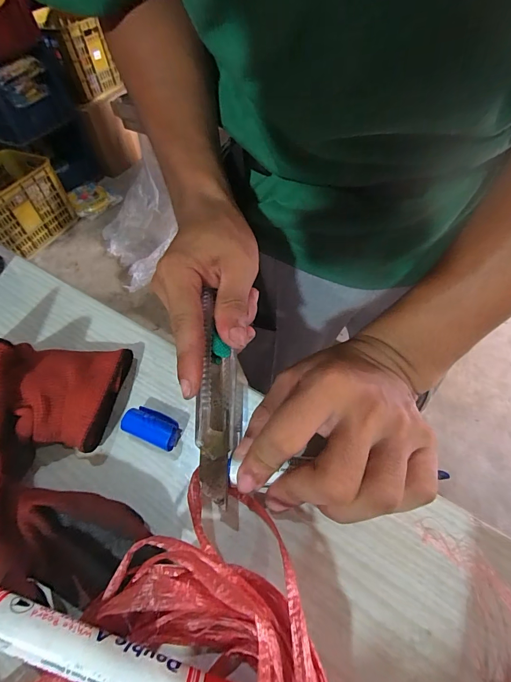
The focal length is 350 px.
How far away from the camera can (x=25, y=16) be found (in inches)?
64.49

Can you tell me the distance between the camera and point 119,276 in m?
1.721

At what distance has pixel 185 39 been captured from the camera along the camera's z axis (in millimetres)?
287

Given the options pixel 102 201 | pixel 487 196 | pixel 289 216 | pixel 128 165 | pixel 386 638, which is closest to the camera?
pixel 386 638

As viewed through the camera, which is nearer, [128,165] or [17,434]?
[17,434]

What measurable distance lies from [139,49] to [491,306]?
0.332 meters

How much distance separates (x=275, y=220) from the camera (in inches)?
13.70

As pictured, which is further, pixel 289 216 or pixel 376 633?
pixel 289 216

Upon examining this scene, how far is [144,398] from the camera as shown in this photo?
24.7cm

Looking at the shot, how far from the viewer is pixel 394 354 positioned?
0.227 meters

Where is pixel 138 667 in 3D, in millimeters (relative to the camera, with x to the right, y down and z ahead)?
(-47, 130, 139)

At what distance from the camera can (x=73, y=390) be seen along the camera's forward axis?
0.219 metres

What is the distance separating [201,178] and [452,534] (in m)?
0.284

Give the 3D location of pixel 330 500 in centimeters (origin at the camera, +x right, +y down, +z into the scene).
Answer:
(3.4, 7.3, 15.9)

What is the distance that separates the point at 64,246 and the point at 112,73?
1.152m

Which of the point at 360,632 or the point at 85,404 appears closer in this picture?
the point at 360,632

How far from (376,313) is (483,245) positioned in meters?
0.228

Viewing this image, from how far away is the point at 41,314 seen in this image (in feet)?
1.010

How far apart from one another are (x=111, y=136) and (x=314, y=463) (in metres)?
2.692

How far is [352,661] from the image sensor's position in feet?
0.519

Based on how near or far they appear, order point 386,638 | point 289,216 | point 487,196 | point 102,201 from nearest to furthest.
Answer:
point 386,638, point 487,196, point 289,216, point 102,201

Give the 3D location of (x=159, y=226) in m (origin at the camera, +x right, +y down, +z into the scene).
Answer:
(-0.508, -0.604, 1.857)

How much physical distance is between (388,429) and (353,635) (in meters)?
0.096
